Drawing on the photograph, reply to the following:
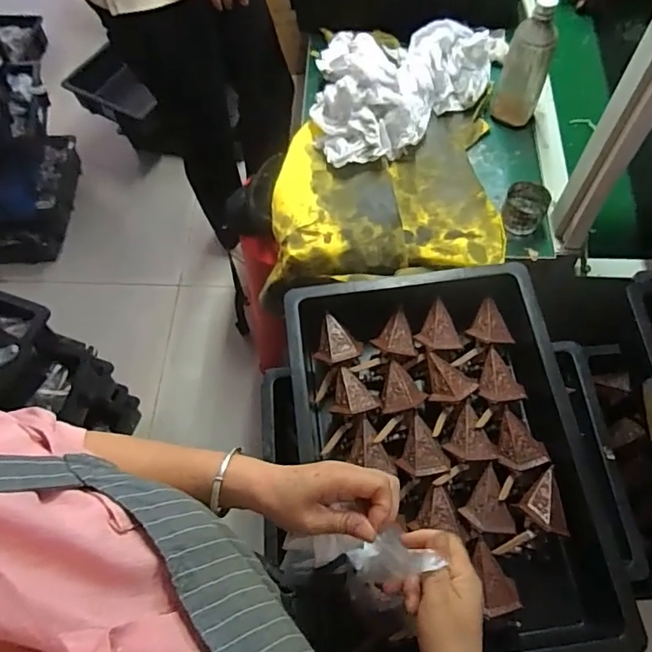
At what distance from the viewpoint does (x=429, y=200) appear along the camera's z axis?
808 mm

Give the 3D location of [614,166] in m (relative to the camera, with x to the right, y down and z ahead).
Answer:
(0.365, -0.199, 0.627)

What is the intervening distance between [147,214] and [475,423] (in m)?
1.465

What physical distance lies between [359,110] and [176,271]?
0.998 meters

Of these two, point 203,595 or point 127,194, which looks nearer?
point 203,595

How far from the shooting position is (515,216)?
2.428ft

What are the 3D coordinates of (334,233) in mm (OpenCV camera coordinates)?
(16, -139, 779)

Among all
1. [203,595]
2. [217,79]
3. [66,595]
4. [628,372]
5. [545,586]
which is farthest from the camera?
[217,79]

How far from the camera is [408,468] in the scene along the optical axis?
1.862 feet

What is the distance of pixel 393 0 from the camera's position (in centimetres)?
90.9

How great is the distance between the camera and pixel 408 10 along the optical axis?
3.001 feet

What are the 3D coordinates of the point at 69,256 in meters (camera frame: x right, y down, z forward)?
(-0.809, -0.213, 1.677)

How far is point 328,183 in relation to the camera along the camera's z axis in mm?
823

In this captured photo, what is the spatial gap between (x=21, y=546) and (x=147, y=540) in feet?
0.201

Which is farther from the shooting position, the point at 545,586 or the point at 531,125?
the point at 531,125

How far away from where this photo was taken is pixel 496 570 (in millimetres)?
506

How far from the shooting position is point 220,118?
1721 mm

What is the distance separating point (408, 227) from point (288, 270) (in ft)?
0.643

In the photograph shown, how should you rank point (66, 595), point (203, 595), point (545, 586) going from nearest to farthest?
point (66, 595) < point (203, 595) < point (545, 586)

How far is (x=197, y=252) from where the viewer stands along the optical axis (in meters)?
1.653

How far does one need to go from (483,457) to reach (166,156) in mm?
1676

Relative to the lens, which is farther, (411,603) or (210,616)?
(411,603)

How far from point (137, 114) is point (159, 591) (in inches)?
64.76
